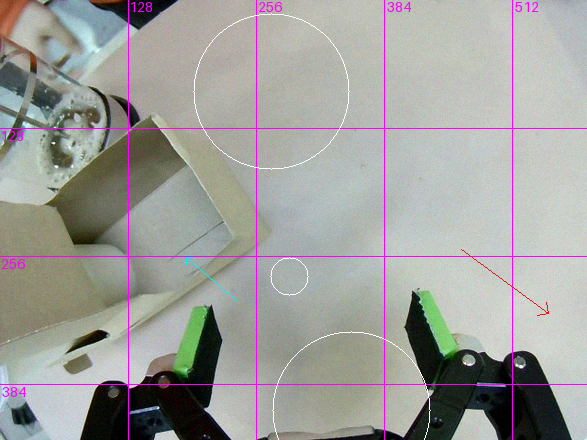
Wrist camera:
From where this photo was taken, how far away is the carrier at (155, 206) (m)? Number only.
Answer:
0.25
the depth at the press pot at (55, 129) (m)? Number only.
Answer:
0.16
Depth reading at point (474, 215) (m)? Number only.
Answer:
0.22
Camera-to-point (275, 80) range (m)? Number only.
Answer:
0.25
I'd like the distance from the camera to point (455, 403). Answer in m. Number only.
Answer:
0.07
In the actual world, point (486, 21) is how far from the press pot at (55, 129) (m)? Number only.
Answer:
0.35
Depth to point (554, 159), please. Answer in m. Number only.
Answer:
0.21
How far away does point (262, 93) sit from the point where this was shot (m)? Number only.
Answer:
0.25
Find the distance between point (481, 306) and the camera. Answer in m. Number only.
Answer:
0.22
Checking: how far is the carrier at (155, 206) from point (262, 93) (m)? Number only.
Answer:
0.12
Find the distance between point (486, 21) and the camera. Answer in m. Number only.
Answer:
0.23
